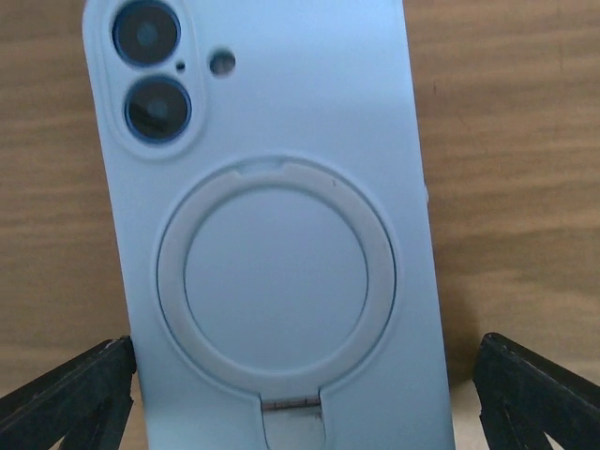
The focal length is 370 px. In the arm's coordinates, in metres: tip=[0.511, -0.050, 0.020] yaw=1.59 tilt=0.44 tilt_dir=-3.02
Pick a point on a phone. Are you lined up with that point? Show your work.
Phone: pixel (259, 131)
Where the gripper would land: (301, 360)
Error right in the picture ~ -0.009 m
Error up in the picture ~ 0.057 m
Picture right, in the arm's axes = (cos(yaw), sin(yaw)) = (cos(1.59), sin(1.59)) = (-0.019, 1.000)
Picture up, in the arm's axes = (-sin(yaw), cos(yaw)) = (-1.000, -0.019)
Move = error right * picture right + error up * picture up = -0.009 * (-0.019, 1.000) + 0.057 * (-1.000, -0.019) = (-0.057, -0.010) m
Goal = tip + move = (0.511, -0.050) + (-0.057, -0.010) = (0.454, -0.060) m
Length of the move = sqrt((-0.057)**2 + (-0.010)**2) = 0.058 m
Lined up (within 0.02 m)? 0.058 >= 0.02, so no
